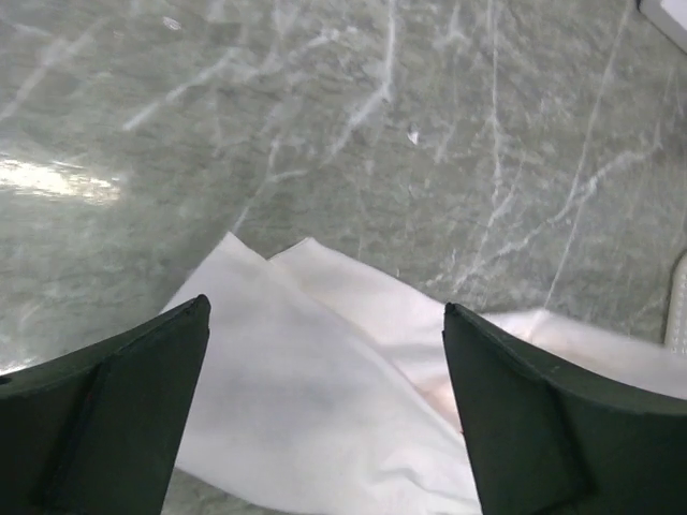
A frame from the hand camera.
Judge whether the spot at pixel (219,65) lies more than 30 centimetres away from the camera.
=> no
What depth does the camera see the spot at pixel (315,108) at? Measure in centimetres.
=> ~27.8 centimetres
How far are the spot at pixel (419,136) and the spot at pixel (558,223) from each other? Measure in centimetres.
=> ~18.4 centimetres
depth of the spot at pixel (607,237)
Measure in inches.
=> ~17.6 inches
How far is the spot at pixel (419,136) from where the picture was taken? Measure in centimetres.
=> ~32.0 centimetres
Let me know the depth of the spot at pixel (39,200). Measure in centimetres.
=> ~20.9 centimetres
